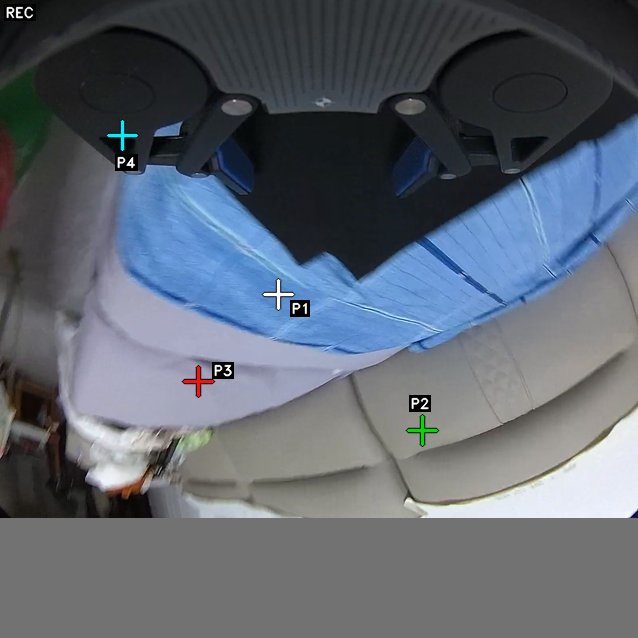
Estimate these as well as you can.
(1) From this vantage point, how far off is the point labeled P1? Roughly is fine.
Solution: Around 0.27 metres
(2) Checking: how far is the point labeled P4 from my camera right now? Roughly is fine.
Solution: Around 0.06 metres
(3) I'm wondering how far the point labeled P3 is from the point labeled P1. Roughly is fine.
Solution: Around 0.32 metres
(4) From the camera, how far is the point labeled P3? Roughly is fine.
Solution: Around 0.47 metres
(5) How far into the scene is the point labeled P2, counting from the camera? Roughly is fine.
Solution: Around 0.57 metres
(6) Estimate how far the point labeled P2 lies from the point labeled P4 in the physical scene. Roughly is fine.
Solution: Around 0.71 metres
